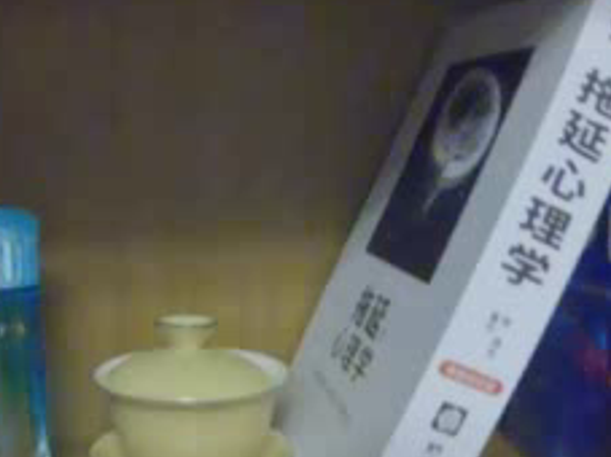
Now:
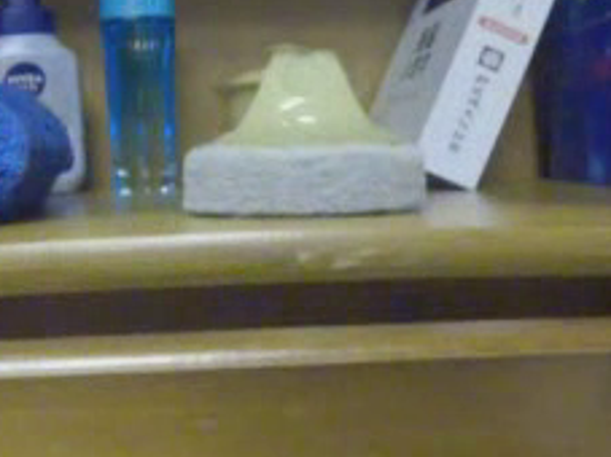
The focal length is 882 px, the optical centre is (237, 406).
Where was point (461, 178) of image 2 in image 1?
out of view
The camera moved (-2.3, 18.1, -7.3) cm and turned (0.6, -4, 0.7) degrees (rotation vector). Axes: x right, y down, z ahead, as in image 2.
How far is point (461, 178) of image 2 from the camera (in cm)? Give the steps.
Same point in image 1: out of view, so can't triangulate
Depth by eye ~ 36.5 cm
